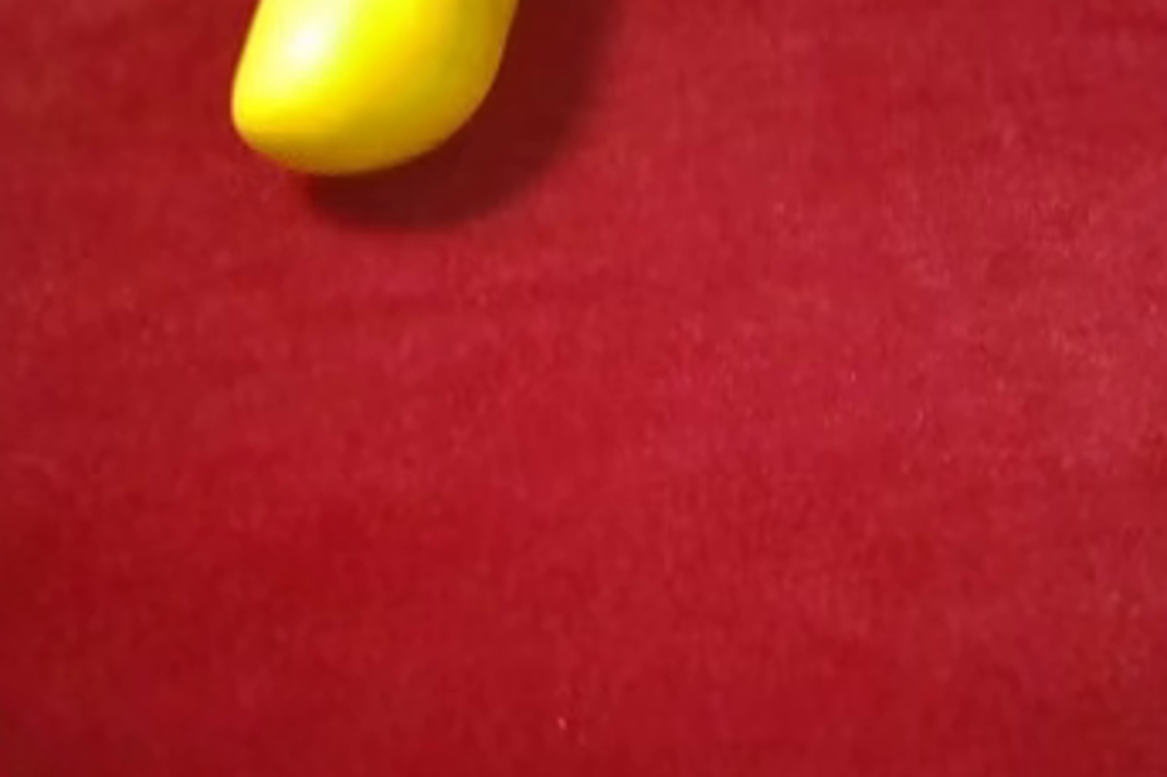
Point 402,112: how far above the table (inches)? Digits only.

1.2

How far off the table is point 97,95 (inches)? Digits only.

0.0

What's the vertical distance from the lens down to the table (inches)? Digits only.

14.7

